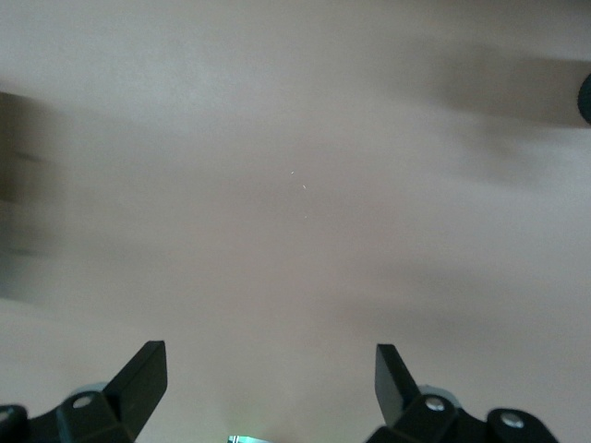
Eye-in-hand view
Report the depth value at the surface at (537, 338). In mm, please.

About 616 mm

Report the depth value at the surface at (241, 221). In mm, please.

About 600 mm

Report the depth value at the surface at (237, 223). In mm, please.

About 601 mm

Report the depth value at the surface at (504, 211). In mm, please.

About 578 mm

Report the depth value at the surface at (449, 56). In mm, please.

About 537 mm

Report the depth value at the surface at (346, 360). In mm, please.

About 640 mm

